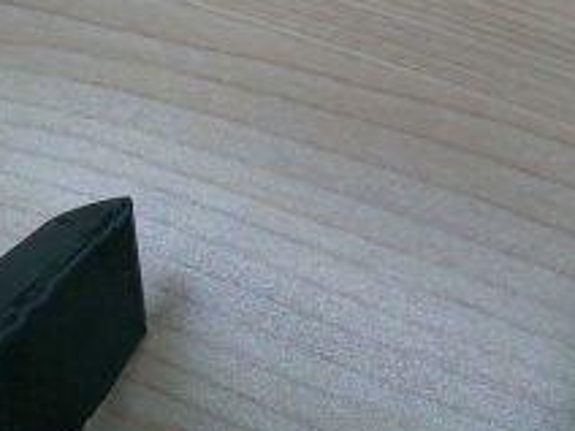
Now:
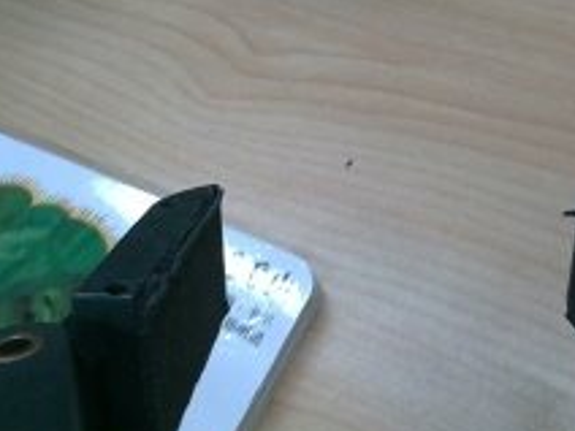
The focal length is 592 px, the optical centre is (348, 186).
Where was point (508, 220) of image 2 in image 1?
[178, 208]
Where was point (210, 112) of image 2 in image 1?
out of view
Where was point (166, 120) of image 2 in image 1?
out of view
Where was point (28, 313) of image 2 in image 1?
out of view
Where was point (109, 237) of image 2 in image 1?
out of view
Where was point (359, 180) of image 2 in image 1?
out of view
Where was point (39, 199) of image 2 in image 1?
out of view
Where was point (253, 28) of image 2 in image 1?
out of view
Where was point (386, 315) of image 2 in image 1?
out of view
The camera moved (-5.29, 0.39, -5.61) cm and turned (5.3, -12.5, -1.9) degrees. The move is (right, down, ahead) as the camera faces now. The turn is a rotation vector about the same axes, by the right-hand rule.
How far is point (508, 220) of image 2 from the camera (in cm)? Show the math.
In image 1: (178, 208)
Lens distortion: small
Corrected for the turn = (178, 208) rotated by (-5.3, 12.5, 1.9) degrees = (309, 258)
Shift in x = 309 − 508 = -199 px
Pixels from centre = 309 − 348 = -39 px
Depth = (focal length × move right − pixels from centre × move ahead) ÷ shift = (592 × (-5.29) − (-39) × (-5.61)) ÷ (-199) = (-3131.68 − 218.79) ÷ (-199) = -3350.47 ÷ (-199) = 16.8 cm
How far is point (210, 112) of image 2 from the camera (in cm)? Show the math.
In image 1: out of view, so can't triangulate
Depth by eye ≈ 21.4 cm
